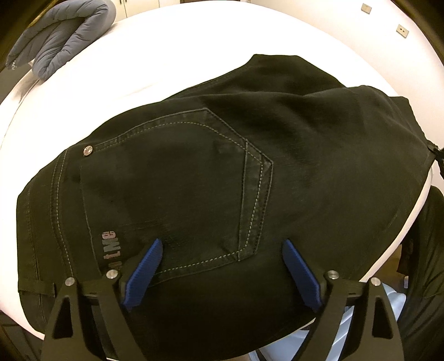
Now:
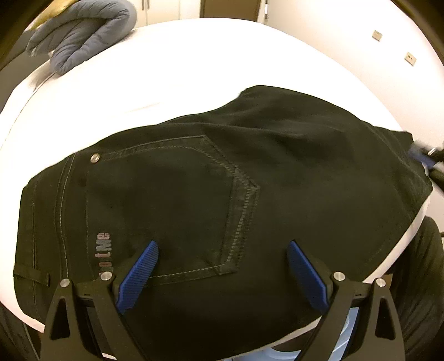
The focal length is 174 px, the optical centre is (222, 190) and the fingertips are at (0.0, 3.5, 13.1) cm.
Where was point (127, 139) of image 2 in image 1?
[122, 124]
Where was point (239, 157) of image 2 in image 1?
[248, 129]
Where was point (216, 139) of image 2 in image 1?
[221, 111]
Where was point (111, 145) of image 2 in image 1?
[106, 133]
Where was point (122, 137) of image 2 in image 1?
[116, 122]
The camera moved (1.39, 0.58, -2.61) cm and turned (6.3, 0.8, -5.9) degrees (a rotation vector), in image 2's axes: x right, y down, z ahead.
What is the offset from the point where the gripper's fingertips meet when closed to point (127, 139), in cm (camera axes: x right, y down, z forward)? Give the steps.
Match in image 1: (122, 124)
Lens distortion: too large to triangulate
Estimated depth ≈ 17.3 cm
Right of the camera ≈ -11.0 cm
Down from the camera ≈ -5.9 cm
Offset = (right, down, depth) - fingertips = (-11.0, -5.9, 17.3) - (0.0, 3.5, 13.1) = (-11.0, -9.4, 4.2) cm
Between the fingers? no
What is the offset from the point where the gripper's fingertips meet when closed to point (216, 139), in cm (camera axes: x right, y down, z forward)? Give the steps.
Match in image 1: (221, 111)
Lens distortion: small
Corrected for the turn = (221, 111) rotated by (-6.3, -0.8, 5.9) degrees = (225, 133)
Parallax in x = 225 - 216 = 9 px, too small to triangulate
Estimated depth ≈ 17.6 cm
Right of the camera = (x - centre x) × depth / focal length = (216 - 222) × 17.6 / 174 = -0.6 cm
Down from the camera = (y - centre y) × depth / focal length = (139 - 190) × 17.6 / 174 = -5.2 cm
Offset = (right, down, depth) - fingertips = (-0.6, -5.2, 17.6) - (0.0, 3.5, 13.1) = (-0.6, -8.7, 4.5) cm
Between the fingers? no
